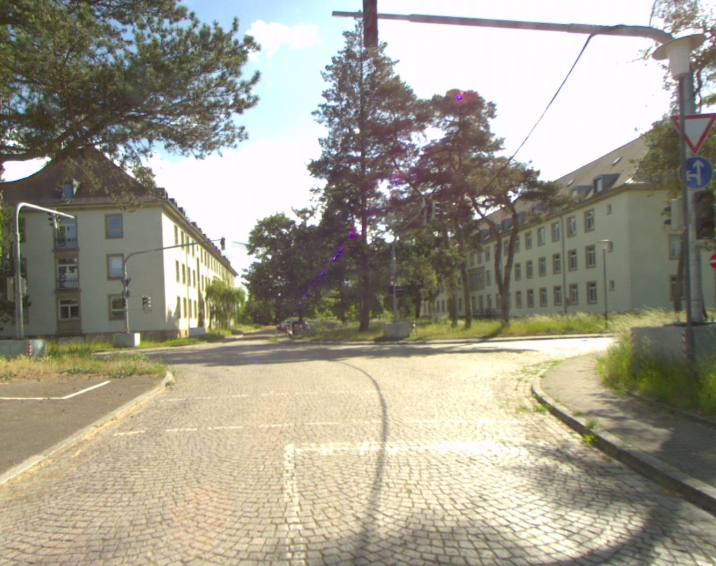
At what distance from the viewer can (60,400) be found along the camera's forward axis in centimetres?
970

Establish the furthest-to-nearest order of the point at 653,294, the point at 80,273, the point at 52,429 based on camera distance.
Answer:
1. the point at 653,294
2. the point at 80,273
3. the point at 52,429

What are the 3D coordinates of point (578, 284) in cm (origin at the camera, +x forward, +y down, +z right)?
(5387, 42, 2189)

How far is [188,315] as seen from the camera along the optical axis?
4852 cm

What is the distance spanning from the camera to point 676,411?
7450 millimetres

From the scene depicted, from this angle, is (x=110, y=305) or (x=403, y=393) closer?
(x=403, y=393)

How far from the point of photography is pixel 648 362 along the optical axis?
9.66 meters

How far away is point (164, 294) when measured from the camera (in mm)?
39893

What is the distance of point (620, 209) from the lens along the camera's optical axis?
4778 cm

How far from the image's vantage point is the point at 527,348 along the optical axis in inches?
869

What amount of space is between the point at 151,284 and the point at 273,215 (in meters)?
16.9

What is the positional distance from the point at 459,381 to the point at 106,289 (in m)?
36.2

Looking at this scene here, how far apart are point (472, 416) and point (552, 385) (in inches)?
144

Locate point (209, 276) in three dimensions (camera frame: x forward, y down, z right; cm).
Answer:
(6387, -92, -2024)

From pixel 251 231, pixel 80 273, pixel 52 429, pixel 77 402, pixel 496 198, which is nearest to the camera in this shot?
pixel 52 429

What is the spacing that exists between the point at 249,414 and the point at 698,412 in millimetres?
6487

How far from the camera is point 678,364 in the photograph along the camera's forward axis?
29.5ft

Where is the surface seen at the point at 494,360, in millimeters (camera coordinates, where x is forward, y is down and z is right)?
(17461, 2723, 4536)

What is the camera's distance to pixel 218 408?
8865 mm

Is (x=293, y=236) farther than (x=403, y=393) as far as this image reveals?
Yes

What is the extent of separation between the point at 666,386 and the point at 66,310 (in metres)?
44.5

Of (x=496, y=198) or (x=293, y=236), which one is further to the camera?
(x=293, y=236)

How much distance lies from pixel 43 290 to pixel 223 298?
23053mm
